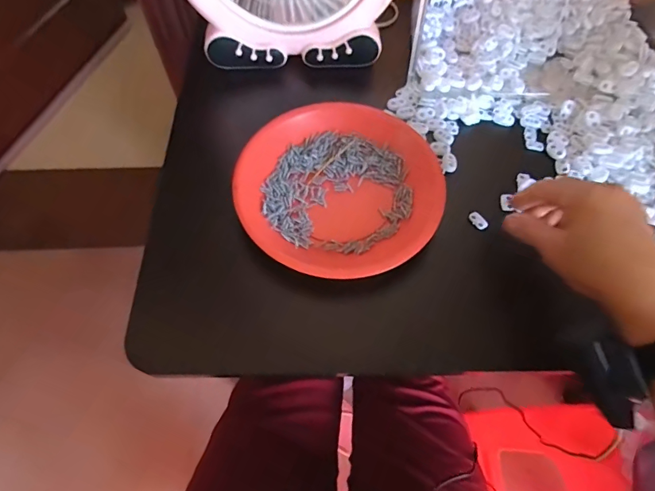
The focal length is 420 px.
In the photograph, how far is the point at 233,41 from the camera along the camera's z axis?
473mm

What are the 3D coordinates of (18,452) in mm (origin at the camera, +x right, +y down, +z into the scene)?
(-760, 508, 1071)

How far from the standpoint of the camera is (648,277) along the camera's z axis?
27.8 centimetres

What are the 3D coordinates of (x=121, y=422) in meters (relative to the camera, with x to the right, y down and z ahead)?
(-0.535, 0.461, 1.128)

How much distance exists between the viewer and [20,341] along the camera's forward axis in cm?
110.6

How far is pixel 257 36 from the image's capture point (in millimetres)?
474

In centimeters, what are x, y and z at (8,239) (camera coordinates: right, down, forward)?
(-98.7, -2.0, 134.3)

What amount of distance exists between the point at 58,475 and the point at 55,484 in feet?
0.07

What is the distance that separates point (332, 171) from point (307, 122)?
0.202ft

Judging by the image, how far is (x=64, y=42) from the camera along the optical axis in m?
1.46

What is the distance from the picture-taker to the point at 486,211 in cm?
42.7

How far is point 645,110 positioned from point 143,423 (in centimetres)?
124.3

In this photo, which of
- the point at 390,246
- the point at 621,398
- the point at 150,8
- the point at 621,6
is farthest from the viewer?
the point at 150,8

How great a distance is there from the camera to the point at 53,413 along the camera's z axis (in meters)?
1.09

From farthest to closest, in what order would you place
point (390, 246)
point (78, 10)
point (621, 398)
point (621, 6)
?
point (78, 10) → point (621, 6) → point (390, 246) → point (621, 398)

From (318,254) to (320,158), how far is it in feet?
0.36

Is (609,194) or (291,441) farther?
(291,441)

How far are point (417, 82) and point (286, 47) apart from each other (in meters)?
0.15

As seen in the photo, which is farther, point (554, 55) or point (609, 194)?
point (554, 55)

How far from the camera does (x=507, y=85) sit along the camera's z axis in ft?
1.57

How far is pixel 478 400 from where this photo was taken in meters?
1.03

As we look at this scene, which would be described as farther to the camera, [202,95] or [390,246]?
[202,95]

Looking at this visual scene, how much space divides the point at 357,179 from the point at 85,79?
5.060 feet
